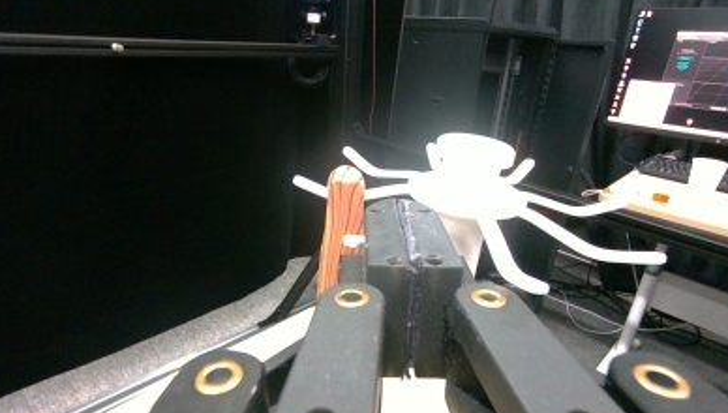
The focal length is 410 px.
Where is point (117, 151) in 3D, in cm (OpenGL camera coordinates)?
(-64.5, 14.5, -105.6)

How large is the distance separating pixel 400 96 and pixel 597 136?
80.1 cm

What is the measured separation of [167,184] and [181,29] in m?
0.430

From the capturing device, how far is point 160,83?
1.076 meters

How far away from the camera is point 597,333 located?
168.1 cm

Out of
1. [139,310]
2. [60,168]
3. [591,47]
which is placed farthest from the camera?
[591,47]

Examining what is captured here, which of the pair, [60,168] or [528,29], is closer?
[60,168]

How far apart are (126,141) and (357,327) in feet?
3.927

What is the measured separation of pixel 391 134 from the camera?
5.603 feet

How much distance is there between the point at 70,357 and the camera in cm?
115.4

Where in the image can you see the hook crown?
(468, 184)

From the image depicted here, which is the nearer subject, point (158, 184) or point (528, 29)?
point (158, 184)

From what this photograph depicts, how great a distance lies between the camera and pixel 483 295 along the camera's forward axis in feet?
0.241

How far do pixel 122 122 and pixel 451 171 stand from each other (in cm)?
114.1

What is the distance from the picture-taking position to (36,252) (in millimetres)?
1008

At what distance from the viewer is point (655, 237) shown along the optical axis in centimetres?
89.0

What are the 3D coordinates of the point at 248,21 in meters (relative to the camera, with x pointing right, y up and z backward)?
(-0.341, 0.547, -1.201)

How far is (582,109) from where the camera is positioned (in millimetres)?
1391
